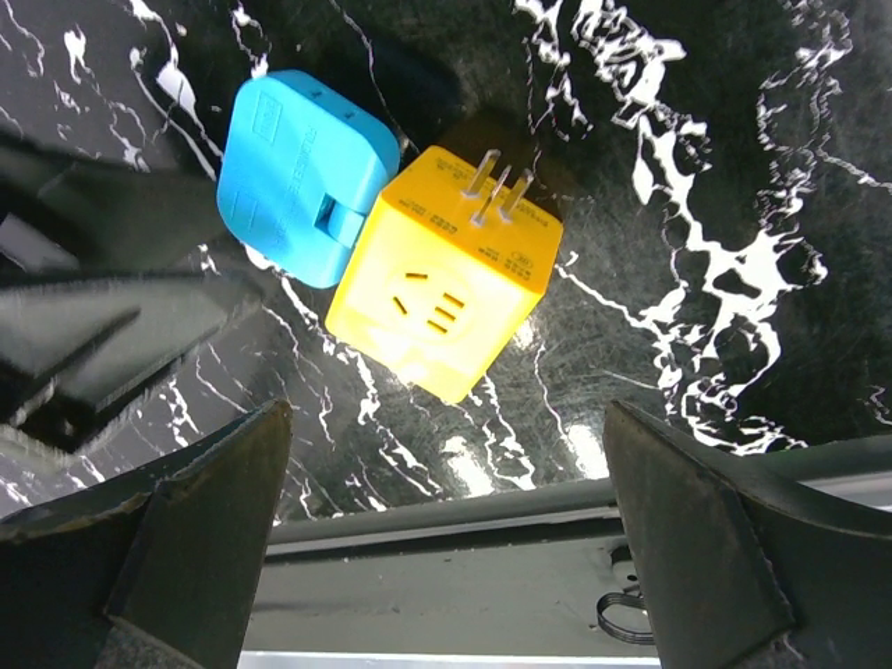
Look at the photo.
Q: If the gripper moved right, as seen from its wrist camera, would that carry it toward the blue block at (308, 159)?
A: no
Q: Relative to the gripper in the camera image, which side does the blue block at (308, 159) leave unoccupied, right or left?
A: right
